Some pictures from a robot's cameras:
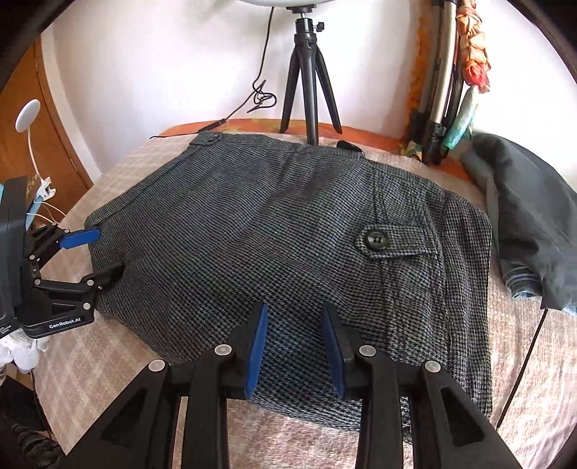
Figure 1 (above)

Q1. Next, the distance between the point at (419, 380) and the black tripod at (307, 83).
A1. Roughly 0.327 metres in a straight line.

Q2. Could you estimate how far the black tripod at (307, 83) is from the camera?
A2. 0.238 metres, roughly.

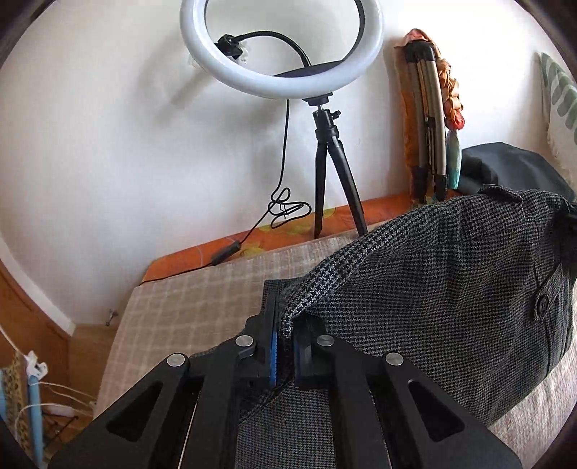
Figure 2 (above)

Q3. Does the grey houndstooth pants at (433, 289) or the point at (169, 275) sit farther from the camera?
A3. The point at (169, 275) is the more distant one.

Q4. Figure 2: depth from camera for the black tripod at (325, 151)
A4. About 0.288 metres.

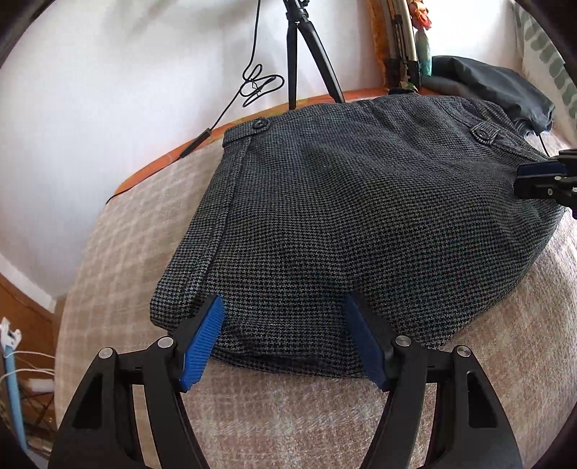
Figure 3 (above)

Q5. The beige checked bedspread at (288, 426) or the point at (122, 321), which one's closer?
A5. The beige checked bedspread at (288, 426).

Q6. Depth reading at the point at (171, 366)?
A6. 0.062 metres.

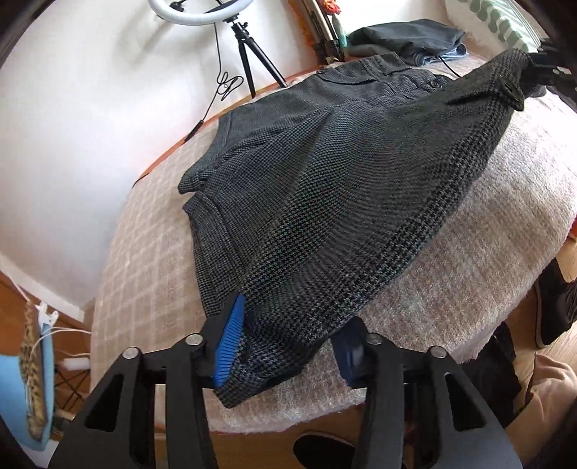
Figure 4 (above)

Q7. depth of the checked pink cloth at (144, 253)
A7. It's 0.277 metres away.

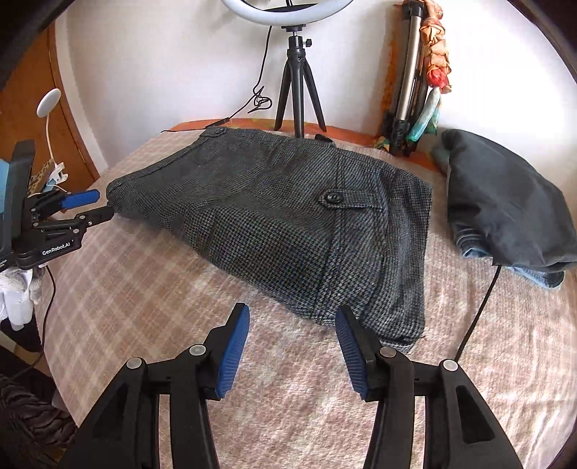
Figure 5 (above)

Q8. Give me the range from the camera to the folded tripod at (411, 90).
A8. The depth is 0.236 metres.

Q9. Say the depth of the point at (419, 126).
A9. That's 0.265 metres.

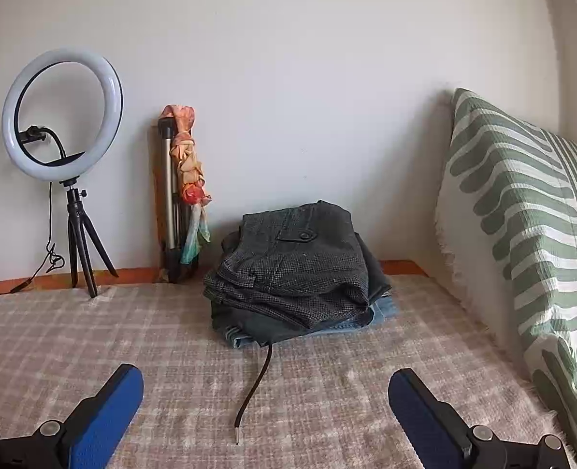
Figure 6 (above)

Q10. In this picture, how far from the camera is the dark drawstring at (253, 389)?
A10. It's 0.300 metres away.

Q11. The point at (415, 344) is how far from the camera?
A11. I'd estimate 0.386 metres.

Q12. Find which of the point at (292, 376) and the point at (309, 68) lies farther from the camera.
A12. It's the point at (309, 68).

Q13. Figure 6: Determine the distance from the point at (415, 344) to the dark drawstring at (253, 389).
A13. About 0.242 metres.

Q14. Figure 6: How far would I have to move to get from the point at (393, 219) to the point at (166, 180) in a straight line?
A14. My estimate is 0.472 metres.

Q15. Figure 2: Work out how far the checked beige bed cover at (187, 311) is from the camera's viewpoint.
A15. I'd estimate 0.332 metres.

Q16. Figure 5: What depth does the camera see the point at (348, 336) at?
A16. It's about 0.088 metres away.

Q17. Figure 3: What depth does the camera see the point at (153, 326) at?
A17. Looks like 0.148 metres.

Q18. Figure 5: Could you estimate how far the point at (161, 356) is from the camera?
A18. 0.152 metres, roughly.

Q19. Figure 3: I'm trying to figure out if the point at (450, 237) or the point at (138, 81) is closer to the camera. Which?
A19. That's the point at (450, 237).

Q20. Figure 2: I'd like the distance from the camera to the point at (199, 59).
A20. The camera is 0.175 metres from the point at (199, 59).

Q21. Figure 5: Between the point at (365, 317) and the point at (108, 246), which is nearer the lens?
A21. The point at (365, 317) is in front.

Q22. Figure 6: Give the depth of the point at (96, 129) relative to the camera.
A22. The camera is 0.469 metres from the point at (96, 129).

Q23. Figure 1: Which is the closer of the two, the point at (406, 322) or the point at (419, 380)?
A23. Going with the point at (419, 380).

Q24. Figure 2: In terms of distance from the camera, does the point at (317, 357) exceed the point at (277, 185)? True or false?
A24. False

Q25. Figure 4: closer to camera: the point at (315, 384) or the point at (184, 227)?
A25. Looks like the point at (315, 384).

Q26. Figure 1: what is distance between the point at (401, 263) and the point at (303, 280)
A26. Straight line: 0.071 metres.

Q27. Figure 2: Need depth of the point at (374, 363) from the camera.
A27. About 0.062 metres.

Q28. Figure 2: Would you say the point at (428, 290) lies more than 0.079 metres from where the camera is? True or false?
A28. True

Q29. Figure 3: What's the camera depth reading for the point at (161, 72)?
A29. Its depth is about 0.270 metres.

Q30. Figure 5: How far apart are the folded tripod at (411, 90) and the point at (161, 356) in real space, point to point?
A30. ~0.457 metres

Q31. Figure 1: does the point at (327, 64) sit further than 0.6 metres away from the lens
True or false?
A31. False

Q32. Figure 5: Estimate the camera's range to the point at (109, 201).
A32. Around 0.251 metres.

